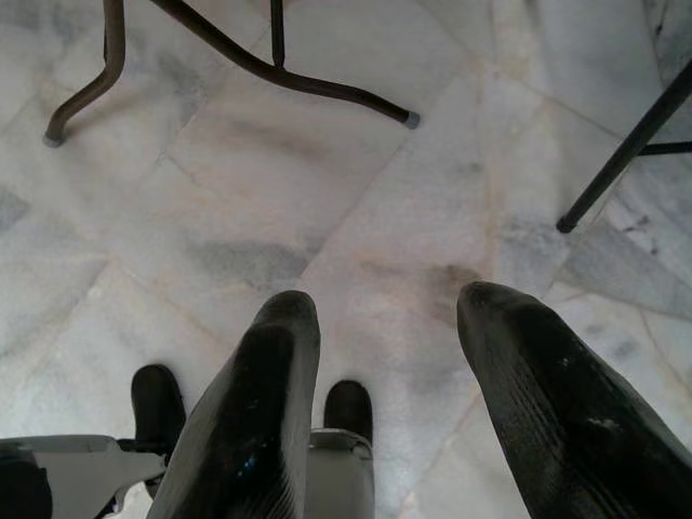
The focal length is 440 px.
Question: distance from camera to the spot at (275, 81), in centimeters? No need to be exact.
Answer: 60 centimeters

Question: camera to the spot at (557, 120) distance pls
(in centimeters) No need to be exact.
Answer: 72 centimeters

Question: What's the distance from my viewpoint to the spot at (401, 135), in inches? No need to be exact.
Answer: 28 inches

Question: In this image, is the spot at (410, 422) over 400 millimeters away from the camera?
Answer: yes

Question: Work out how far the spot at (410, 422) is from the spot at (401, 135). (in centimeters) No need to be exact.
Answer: 45 centimeters

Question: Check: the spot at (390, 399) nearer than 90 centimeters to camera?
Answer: yes

